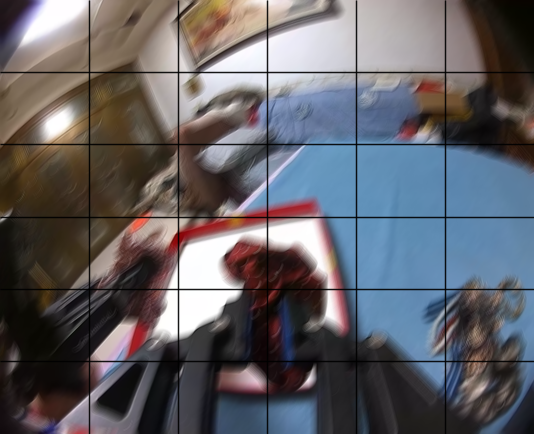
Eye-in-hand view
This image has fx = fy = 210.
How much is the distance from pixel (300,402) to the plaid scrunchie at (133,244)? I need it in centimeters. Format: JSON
{"answer_cm": 21.3}
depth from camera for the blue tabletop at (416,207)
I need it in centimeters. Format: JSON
{"answer_cm": 27.2}
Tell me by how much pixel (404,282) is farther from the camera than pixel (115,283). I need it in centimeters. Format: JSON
{"answer_cm": 7.9}
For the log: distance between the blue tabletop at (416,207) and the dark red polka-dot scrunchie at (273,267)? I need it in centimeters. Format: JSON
{"answer_cm": 30.7}
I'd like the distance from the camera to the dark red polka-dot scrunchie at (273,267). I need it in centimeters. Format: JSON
{"answer_cm": 10.8}
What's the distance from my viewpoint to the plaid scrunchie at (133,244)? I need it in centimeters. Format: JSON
{"answer_cm": 15.7}
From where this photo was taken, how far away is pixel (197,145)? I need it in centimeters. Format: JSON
{"answer_cm": 159.1}
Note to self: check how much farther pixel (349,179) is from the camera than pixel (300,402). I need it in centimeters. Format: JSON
{"answer_cm": 25.3}
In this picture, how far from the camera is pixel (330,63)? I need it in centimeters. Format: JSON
{"answer_cm": 127.3}
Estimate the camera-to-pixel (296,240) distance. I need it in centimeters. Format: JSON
{"answer_cm": 30.1}
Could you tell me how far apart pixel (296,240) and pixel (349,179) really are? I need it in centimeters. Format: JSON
{"answer_cm": 20.1}
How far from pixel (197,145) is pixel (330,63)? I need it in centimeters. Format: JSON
{"answer_cm": 139.7}
